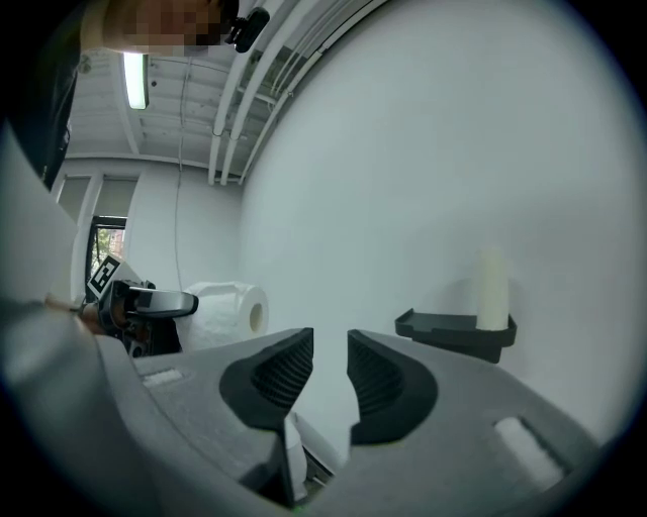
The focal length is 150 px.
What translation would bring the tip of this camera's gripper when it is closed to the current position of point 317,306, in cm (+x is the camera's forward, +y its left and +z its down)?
(43.0, 1.9, 13.3)

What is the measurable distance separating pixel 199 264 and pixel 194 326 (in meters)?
2.073

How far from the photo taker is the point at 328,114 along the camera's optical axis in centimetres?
58.0

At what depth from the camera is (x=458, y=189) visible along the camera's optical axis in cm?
22.1

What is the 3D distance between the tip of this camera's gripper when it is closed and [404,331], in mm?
175

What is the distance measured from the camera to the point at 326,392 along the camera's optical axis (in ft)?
1.514

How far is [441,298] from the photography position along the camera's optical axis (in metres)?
0.240

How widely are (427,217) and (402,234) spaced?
63mm

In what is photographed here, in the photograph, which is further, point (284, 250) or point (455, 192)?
point (284, 250)

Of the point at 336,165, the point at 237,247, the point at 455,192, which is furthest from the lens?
the point at 237,247

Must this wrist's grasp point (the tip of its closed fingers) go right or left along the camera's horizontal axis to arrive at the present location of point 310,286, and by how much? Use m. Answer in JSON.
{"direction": "left", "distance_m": 0.048}

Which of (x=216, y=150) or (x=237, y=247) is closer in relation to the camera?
(x=216, y=150)

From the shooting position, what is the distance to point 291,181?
0.792 meters

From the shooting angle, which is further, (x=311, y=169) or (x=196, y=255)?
(x=196, y=255)

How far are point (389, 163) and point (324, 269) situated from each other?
380 mm

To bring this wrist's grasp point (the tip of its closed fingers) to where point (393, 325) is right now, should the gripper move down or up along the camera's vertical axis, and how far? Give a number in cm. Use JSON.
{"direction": "down", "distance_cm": 10.7}

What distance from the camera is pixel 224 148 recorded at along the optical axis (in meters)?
1.621

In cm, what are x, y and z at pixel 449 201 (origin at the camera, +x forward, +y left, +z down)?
(23.6, -23.6, -10.3)

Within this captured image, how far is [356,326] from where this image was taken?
39.6 centimetres

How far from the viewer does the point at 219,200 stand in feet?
6.387

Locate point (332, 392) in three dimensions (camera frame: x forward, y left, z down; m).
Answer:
(0.437, -0.024, 0.490)

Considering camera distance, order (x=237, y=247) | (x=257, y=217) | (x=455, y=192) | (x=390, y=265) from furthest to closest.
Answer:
1. (x=237, y=247)
2. (x=257, y=217)
3. (x=390, y=265)
4. (x=455, y=192)

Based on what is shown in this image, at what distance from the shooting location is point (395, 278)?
1.058ft

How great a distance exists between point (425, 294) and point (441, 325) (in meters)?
0.102

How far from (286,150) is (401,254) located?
103.3 cm

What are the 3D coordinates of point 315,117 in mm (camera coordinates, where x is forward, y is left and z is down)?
(662, 51, -746)

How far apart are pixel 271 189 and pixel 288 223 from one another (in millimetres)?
482
